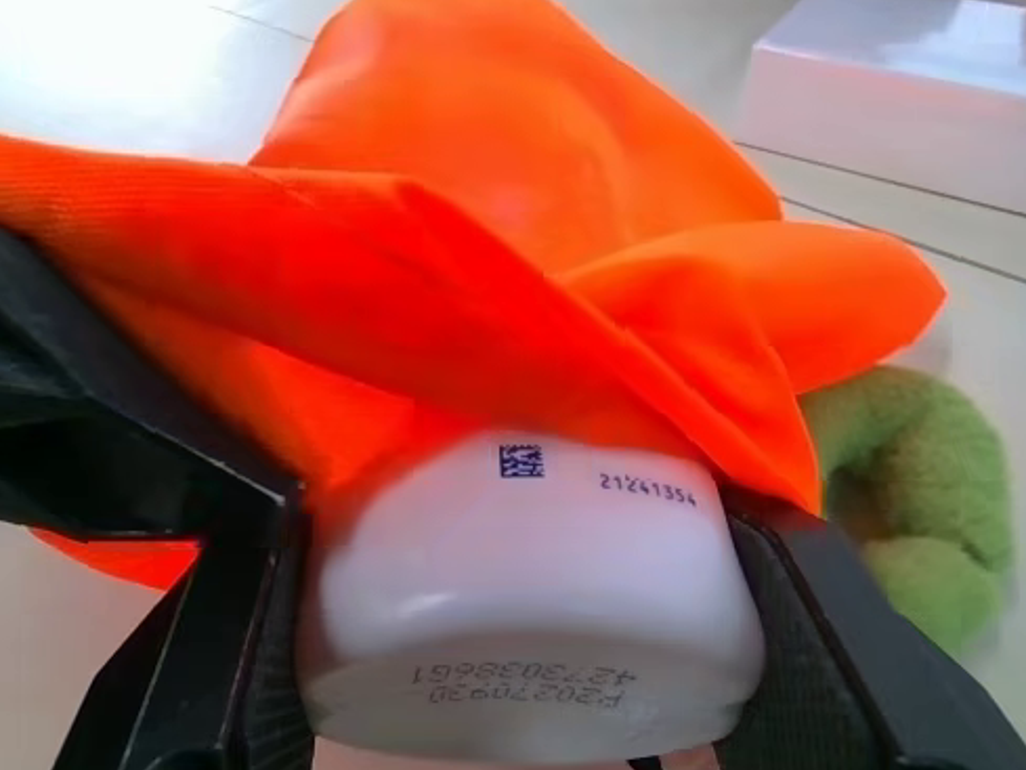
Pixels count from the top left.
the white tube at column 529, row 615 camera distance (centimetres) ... 6.7
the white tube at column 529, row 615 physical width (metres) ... 0.040
